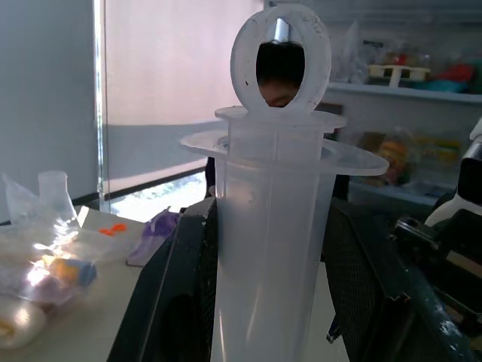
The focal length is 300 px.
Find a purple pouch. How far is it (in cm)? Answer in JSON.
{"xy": [160, 226], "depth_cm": 54.3}
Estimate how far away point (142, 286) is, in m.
0.063
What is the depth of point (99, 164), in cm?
103.1
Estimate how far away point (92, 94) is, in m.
0.952
